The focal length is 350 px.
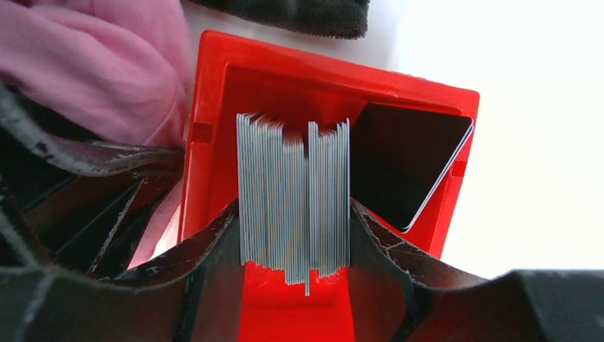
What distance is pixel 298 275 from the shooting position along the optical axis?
0.133 m

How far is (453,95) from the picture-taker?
153 millimetres

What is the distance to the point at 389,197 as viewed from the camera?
0.511 feet

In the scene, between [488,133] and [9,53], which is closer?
[9,53]

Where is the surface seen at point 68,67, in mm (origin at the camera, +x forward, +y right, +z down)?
(122, -82, -36)

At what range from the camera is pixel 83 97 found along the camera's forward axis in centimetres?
12.6

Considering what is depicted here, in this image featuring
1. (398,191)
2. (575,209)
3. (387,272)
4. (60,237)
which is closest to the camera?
(387,272)

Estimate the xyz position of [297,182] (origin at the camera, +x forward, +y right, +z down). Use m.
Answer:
(0.128, -0.002, 0.004)

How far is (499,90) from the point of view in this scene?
24.9 cm

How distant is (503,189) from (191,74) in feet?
0.779

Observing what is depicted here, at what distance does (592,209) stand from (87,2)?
0.383 metres

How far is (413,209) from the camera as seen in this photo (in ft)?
0.483

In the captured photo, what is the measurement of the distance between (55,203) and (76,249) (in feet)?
0.077

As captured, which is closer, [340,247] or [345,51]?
[340,247]

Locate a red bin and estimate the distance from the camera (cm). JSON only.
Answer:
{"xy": [281, 62], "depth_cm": 12.8}

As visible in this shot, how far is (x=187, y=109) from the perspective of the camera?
0.166 m

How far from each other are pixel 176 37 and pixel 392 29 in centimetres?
13.1

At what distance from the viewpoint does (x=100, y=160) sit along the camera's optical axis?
9.6cm
